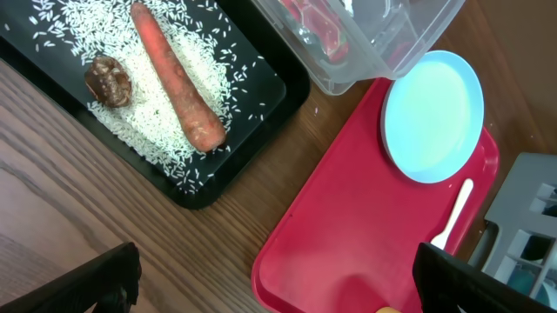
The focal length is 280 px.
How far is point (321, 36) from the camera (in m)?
0.326
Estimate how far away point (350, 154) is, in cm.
37.3
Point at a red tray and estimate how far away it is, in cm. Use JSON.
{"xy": [335, 259], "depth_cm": 37.5}
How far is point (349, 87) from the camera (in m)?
0.355
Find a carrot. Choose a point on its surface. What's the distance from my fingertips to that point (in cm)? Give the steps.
Where the fingertips would meet: pixel (276, 257), depth ≈ 9.5 cm
Carrot: pixel (200, 122), depth ≈ 25.8 cm
Ahead = object depth − fingertip depth = 25.8 − 9.5 = 16.3 cm
Right of the fingertips ≈ -7.1 cm
Down from the fingertips ≈ -6.6 cm
Distance = √(ahead² + right² + down²) = √(16.3² + (-7.1)² + (-6.6)²) = 19.0 cm
